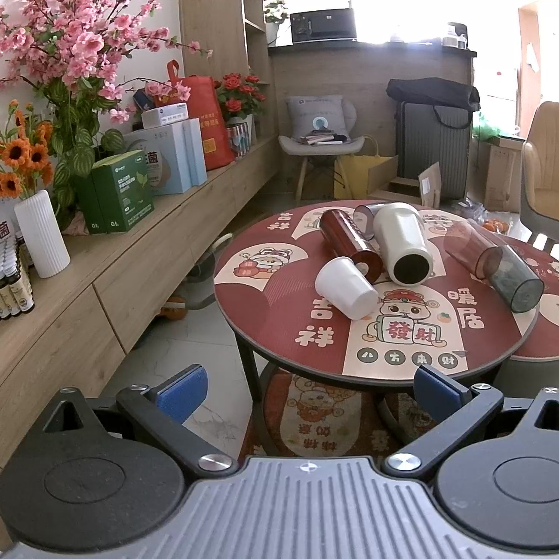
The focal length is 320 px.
Operator: What's the distance between the long wooden sideboard at pixel (93, 311) and the small white cup at pixel (339, 282)? Answer in a sentence.
Robot: The long wooden sideboard at pixel (93, 311) and the small white cup at pixel (339, 282) sit about 21.0 inches from each other.
Operator: The large white cup at pixel (399, 233) or the long wooden sideboard at pixel (93, 311): which one is farther away from the camera? Answer in a sentence.
Robot: In this photo, of the large white cup at pixel (399, 233) and the long wooden sideboard at pixel (93, 311), the more distant one is the long wooden sideboard.
Operator: Teleop here, how wide is the small white cup at pixel (339, 282) so I can set the jaws? Answer in a sentence.
Robot: The span of the small white cup at pixel (339, 282) from edge to edge is 2.1 inches.
Operator: Could you tell me how long the small white cup at pixel (339, 282) is in the real world? Answer in a sentence.
Robot: Physically, the small white cup at pixel (339, 282) is about 3.2 inches in length.
